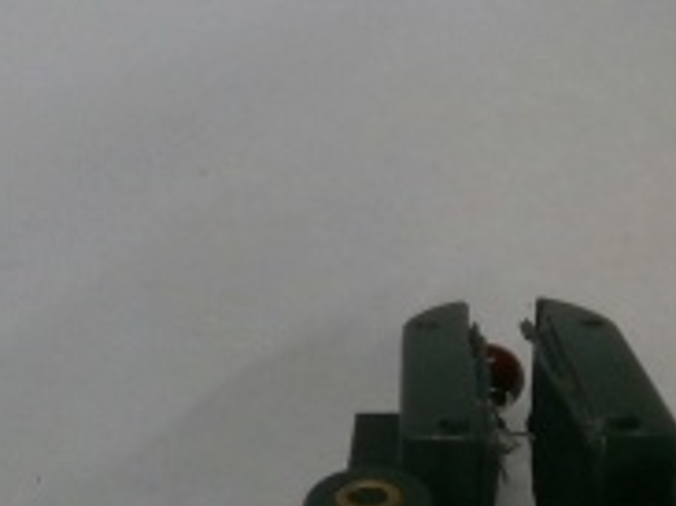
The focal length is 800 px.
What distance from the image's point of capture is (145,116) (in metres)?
0.15

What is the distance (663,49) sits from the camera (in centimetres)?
15.7

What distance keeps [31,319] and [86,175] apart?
0.03m

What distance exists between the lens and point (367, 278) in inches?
5.16

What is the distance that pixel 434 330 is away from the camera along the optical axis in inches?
3.78

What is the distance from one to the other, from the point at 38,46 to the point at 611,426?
129 millimetres

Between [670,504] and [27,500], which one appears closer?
[670,504]

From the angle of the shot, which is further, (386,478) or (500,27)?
(500,27)

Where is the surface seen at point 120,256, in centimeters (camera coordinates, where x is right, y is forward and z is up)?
(-3.5, 13.4, -0.1)

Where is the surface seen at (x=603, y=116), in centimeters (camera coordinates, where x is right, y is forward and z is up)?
(5.0, 14.8, 2.6)

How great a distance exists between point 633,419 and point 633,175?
7.7 centimetres

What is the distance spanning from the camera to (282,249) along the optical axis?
0.13 meters

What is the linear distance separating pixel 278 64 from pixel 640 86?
0.227ft

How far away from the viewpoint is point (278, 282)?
131 mm

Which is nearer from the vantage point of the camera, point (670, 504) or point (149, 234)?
point (670, 504)

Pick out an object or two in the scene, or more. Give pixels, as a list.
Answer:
- tiny dark red bead [500, 371]

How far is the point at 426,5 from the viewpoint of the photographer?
163mm

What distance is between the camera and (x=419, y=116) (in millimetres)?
149
